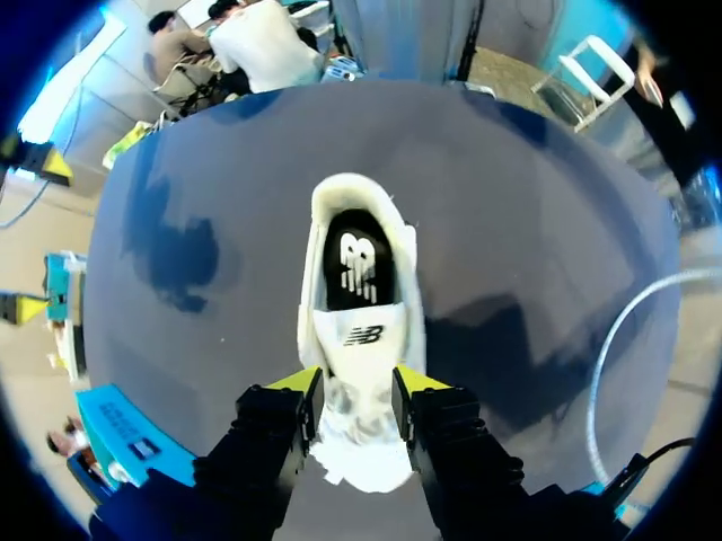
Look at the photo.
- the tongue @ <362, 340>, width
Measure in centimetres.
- Roughly 4.8 centimetres.
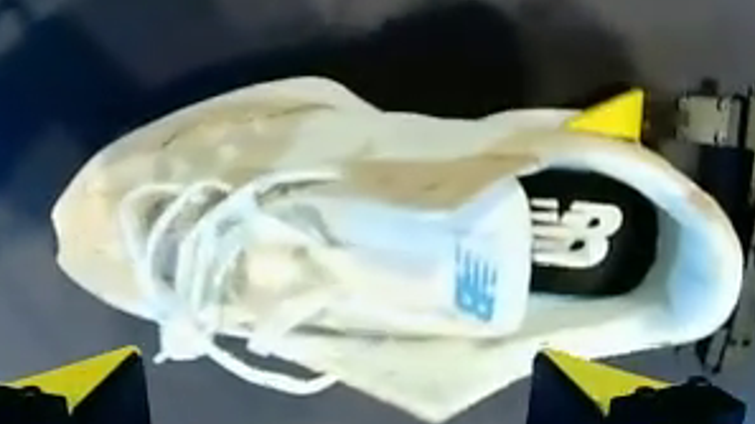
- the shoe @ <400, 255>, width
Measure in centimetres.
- Roughly 10.0 centimetres.
